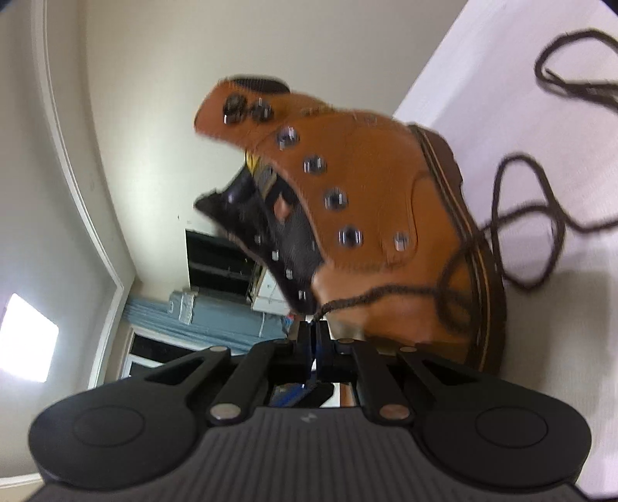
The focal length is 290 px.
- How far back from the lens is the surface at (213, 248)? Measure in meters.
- 2.62m or so.
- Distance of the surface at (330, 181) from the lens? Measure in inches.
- Approximately 6in.
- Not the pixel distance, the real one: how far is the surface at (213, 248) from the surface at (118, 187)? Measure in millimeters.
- They're about 1170mm apart.
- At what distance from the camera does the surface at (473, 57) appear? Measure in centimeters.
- Estimated at 17cm.
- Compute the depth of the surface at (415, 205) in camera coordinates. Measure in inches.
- Estimated at 6in.
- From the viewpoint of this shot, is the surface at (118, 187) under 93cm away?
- No.
